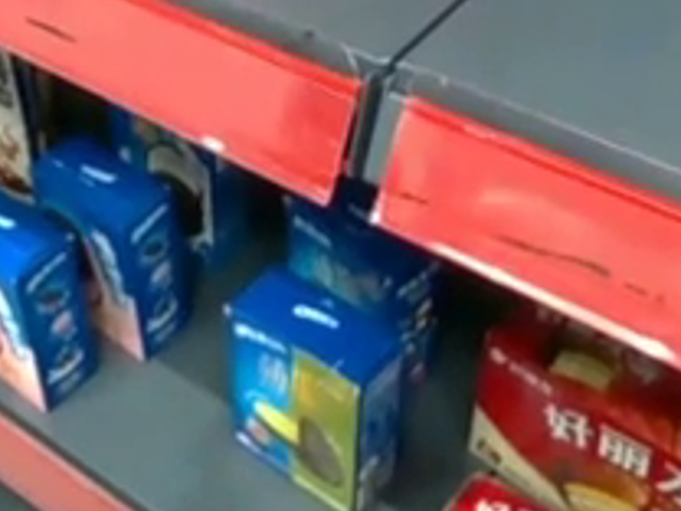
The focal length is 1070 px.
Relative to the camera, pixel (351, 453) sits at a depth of 0.628 m.
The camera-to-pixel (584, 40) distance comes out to 0.325 m.
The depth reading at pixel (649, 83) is 0.310 m.
